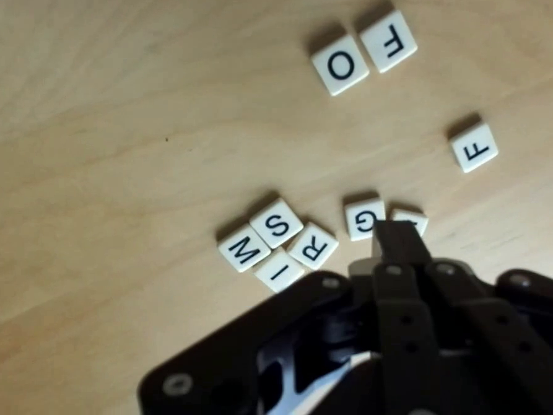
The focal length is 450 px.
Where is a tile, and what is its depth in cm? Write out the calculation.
Location: (337, 61)
Opposite edges: (329, 44), (353, 85)
Apparent span = √((353 − 329)² + (85 − 44)²) = 48 px
Physical span ≈ 1.9 cm
Depth = focal length × physical span ÷ apparent span = 450 × 1.9 ÷ 48 = 17.8 cm
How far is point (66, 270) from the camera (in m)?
0.203
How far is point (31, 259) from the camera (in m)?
0.198
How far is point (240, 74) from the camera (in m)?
0.183
